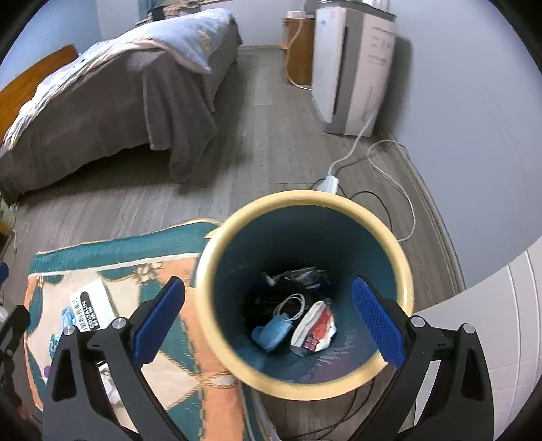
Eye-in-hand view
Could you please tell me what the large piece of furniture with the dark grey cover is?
A bed
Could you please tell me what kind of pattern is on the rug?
Patchwork with ornate motifs
please estimate depth for the power strip @ x=330, y=181
No need to be exact.
57 centimeters
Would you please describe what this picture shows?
A gripper's dark fingers reach over a round, dark-lined bin holding a few small items, on a grey wood-look floor beside a patterned rug, with a bed in the background.
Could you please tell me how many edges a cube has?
A cube has twelve edges.
